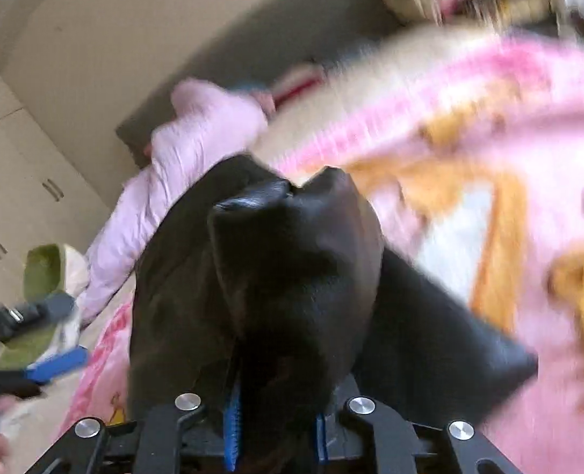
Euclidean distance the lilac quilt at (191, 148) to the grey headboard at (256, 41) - 46.3 inches
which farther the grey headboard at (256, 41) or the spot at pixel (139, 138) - The spot at pixel (139, 138)
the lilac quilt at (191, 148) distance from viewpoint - 39.4 inches
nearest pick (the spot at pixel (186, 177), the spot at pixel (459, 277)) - The spot at pixel (459, 277)
